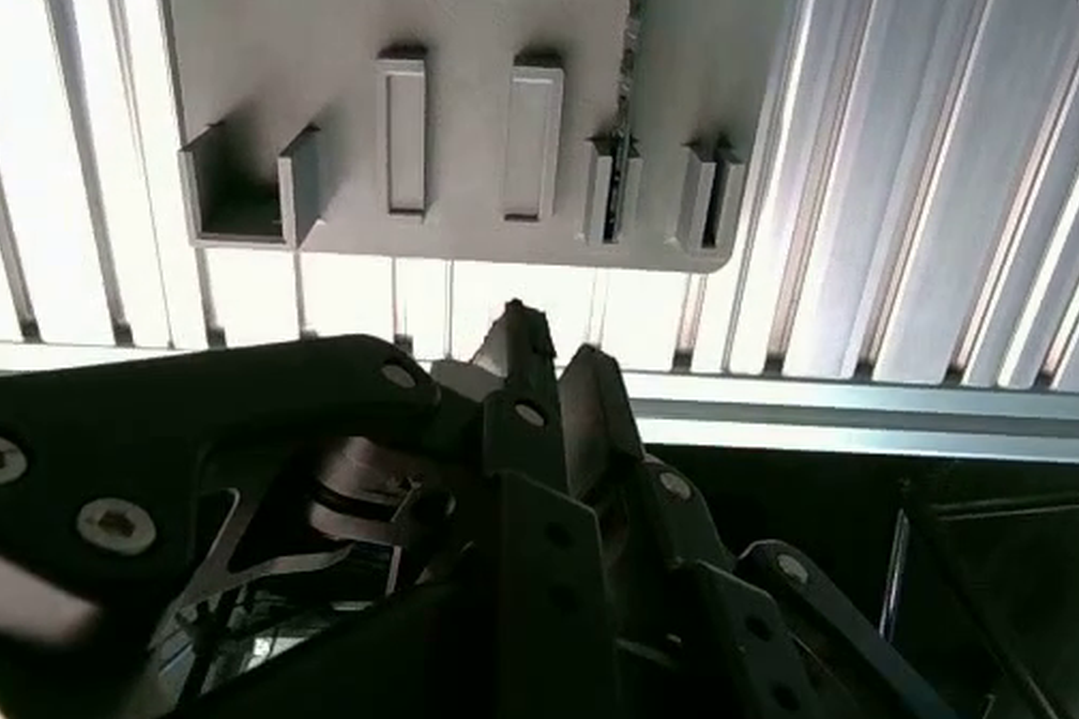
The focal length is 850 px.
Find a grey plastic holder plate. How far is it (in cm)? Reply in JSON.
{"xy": [446, 52], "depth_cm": 29.5}
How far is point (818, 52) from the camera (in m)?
0.298
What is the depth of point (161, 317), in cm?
35.8
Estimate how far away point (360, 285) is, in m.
0.349
